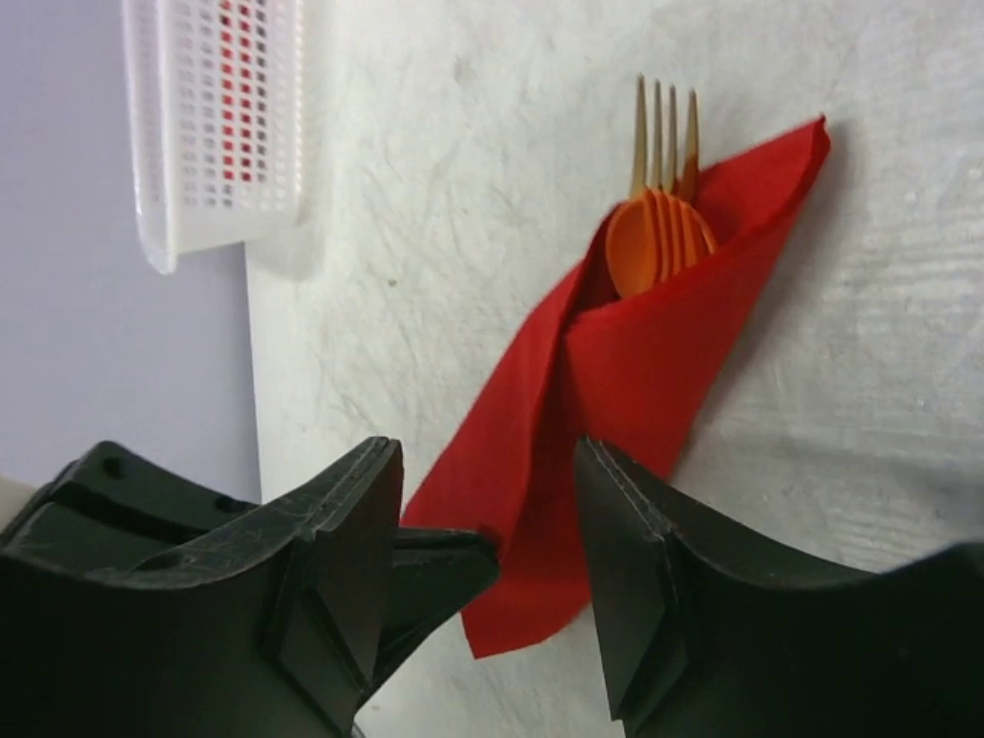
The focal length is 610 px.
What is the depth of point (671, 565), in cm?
7.5
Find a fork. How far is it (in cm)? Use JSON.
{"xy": [657, 237], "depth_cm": 17.6}
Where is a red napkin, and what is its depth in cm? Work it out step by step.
Location: (612, 369)
Endpoints: (532, 312), (693, 414)
Span in the image = sqrt((693 - 532)^2 + (414 - 312)^2) = 191 px
True span ≈ 6.1 cm
Distance = focal length * true span / span in the image = 610 * 6.1 / 191 = 19.5 cm
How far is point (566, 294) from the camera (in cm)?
19.5
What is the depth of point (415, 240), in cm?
33.9
